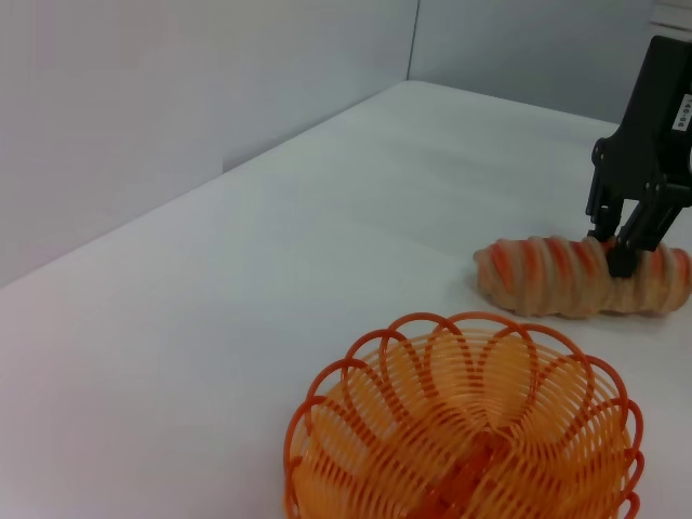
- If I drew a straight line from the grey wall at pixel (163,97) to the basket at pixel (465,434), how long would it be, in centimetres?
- 30.3cm
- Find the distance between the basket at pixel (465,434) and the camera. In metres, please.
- 0.304m
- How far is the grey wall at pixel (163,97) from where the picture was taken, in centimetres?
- 45.6cm
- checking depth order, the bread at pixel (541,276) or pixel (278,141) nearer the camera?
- the bread at pixel (541,276)
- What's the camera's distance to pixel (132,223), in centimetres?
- 47.3cm
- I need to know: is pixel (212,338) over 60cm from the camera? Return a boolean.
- false
